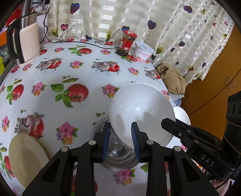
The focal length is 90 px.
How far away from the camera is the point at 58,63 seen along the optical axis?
28.3 cm

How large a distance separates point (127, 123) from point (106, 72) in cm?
24.1

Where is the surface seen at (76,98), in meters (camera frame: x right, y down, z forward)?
(-0.123, -0.009, 0.239)

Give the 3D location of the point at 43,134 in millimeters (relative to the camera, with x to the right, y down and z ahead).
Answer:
(-186, 80, 157)

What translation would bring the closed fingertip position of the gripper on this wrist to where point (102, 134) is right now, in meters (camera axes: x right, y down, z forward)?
(-0.018, 0.000, -0.038)

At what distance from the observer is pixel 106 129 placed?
9.9 centimetres

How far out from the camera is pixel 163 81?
0.617m

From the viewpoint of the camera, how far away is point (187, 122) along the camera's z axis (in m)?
0.263

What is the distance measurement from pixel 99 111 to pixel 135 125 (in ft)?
0.513

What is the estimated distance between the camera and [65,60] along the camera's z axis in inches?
11.90

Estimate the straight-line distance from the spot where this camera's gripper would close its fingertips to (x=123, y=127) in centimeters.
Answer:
1.9

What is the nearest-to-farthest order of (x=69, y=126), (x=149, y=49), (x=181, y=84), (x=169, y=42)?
(x=69, y=126) → (x=149, y=49) → (x=169, y=42) → (x=181, y=84)

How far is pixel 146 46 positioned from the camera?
0.441 metres

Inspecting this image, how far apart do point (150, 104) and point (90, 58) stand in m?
0.318

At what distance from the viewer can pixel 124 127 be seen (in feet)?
0.484

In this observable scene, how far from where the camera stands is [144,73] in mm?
413

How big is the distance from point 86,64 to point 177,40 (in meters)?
0.597

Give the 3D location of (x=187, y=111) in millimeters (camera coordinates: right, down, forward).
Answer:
(757, 114, 830)

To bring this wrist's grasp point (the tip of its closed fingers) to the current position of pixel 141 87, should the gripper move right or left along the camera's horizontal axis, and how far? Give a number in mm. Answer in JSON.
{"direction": "right", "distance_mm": 37}

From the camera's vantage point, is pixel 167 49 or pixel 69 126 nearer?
pixel 69 126

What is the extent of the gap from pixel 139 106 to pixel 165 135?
0.072 meters

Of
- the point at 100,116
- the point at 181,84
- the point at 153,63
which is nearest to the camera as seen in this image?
the point at 100,116

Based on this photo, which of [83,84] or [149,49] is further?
[149,49]

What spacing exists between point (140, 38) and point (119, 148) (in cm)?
60.9

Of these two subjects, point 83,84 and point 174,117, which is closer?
point 174,117

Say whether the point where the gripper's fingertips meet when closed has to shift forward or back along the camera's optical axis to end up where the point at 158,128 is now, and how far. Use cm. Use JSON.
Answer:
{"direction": "forward", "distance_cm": 2.1}

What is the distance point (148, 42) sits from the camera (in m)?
0.491
